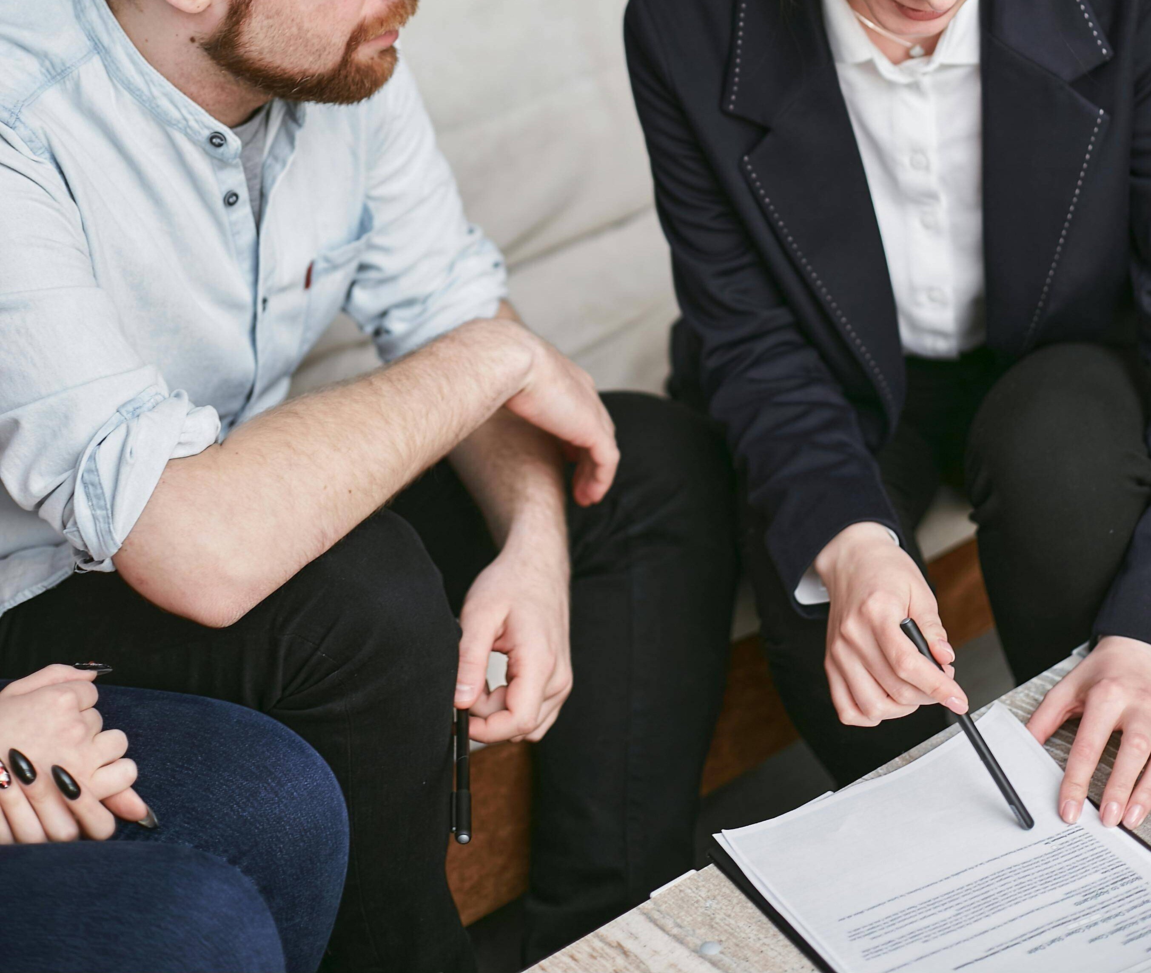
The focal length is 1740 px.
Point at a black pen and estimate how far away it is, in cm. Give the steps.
Pixel: (975, 736)
Endpoints: (904, 619), (1030, 828)
Apparent span = √((1030 − 904)² + (828 − 619)²) = 244 px
Real span ≈ 13.0 cm
Distance = focal length × real span ÷ apparent span = 1740 × 13.0 ÷ 244 = 92.7 cm
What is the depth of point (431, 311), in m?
1.329
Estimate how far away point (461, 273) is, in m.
1.340
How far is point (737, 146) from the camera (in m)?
1.178
